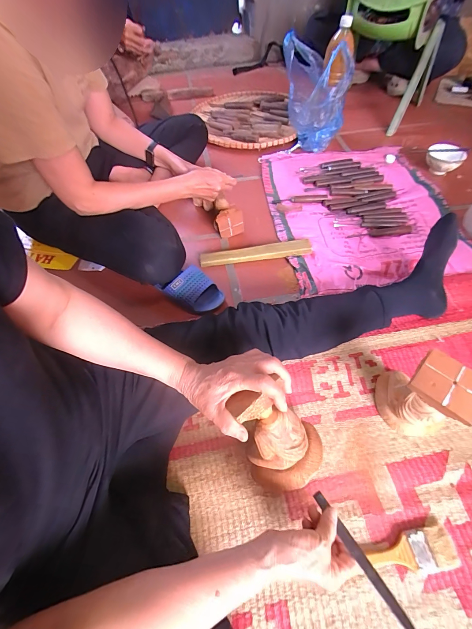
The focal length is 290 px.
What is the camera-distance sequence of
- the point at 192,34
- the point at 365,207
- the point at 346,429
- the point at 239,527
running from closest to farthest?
the point at 239,527, the point at 346,429, the point at 365,207, the point at 192,34

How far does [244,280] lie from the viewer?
0.70 meters

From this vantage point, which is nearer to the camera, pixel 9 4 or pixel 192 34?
pixel 9 4

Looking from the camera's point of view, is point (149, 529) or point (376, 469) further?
point (376, 469)

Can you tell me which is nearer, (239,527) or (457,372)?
(457,372)

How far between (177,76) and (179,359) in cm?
156.9

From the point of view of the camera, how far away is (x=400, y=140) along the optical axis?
102.3 centimetres

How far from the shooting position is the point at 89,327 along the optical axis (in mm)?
362

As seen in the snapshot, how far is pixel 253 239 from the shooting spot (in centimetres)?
77.1

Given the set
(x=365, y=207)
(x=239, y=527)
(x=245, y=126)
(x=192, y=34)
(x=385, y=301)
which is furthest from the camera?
(x=192, y=34)

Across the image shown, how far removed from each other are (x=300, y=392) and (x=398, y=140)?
102.5 centimetres

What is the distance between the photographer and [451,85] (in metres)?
1.18

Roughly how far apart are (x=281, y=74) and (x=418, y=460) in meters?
1.66

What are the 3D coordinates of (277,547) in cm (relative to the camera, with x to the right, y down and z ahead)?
(4.7, 26.3, 32.3)

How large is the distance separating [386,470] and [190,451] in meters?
0.32

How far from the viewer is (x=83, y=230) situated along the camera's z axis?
2.037ft

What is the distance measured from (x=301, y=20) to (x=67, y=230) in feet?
4.26

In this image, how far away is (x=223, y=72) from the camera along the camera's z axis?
1.38 metres

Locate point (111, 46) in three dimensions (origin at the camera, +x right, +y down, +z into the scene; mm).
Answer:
(-226, -486, 517)

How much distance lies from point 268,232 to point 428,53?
3.015 ft

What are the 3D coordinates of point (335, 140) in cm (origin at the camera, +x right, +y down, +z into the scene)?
(34.6, -60.1, 98.8)

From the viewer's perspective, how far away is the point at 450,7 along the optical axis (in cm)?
105.6

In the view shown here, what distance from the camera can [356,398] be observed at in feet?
1.73
